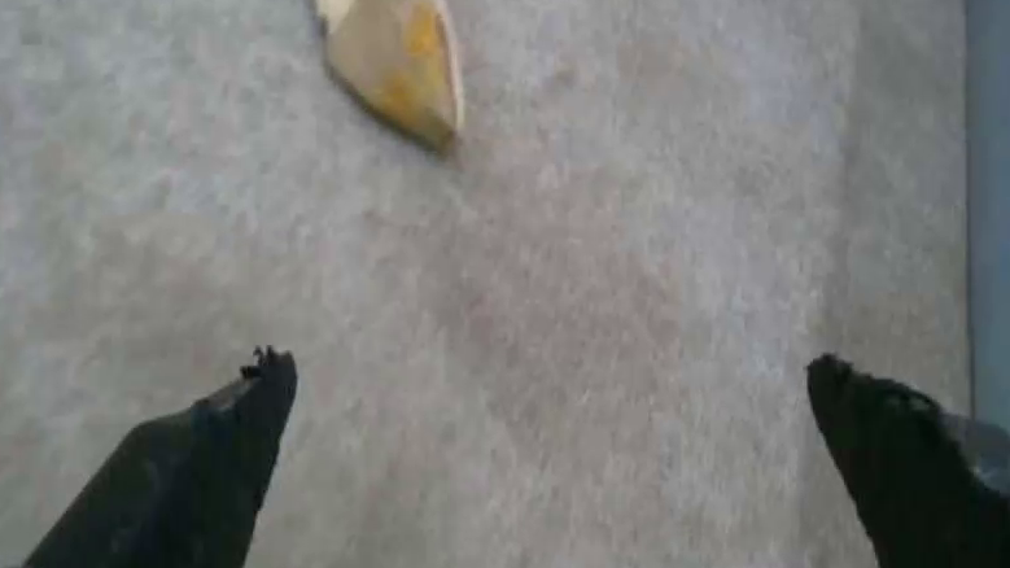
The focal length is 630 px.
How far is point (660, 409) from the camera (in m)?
0.307
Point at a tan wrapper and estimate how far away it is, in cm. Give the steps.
Pixel: (387, 26)
Edges: (323, 41), (450, 14)
Size in pixels = sqrt((450 - 323)**2 + (41 - 14)**2) = 130 px
Physical size ~ 6.2 cm
Depth = focal length * physical size / size in pixels = 630 * 6.2 / 130 = 30.0 cm
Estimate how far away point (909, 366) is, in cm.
40.6
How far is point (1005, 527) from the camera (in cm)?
8.0
